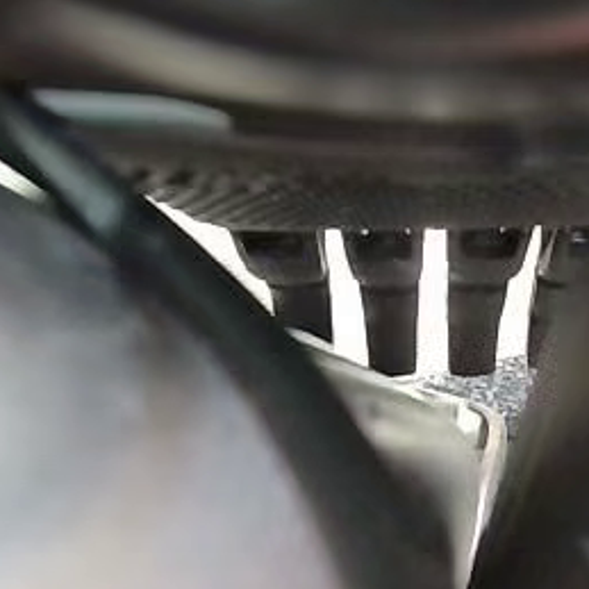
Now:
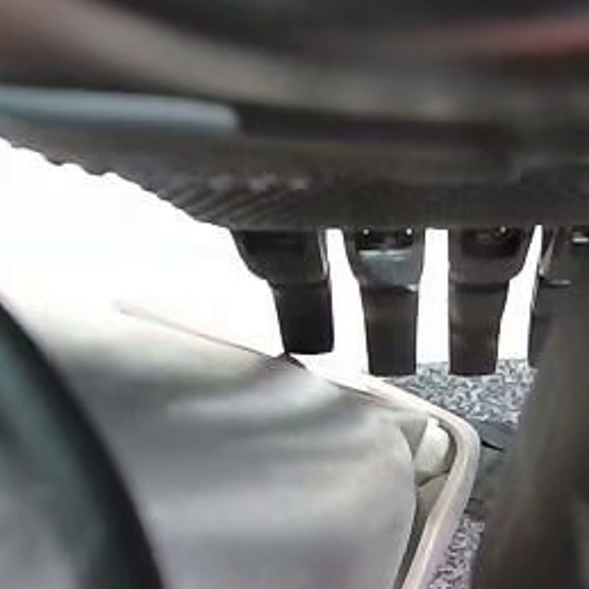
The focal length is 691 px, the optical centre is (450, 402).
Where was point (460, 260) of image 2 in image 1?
on the gripper
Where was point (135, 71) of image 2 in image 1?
on the gripper
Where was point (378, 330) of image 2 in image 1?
on the gripper
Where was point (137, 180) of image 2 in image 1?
on the gripper
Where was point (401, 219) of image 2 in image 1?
on the gripper
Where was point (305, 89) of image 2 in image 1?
on the gripper
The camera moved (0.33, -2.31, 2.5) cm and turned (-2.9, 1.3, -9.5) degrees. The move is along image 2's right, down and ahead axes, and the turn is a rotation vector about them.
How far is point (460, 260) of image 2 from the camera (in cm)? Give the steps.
Match in image 1: it moves with the camera, so can't triangulate
Depth ≈ 13.9 cm
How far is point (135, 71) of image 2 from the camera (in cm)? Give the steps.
Match in image 1: it moves with the camera, so can't triangulate
Depth ≈ 5.6 cm
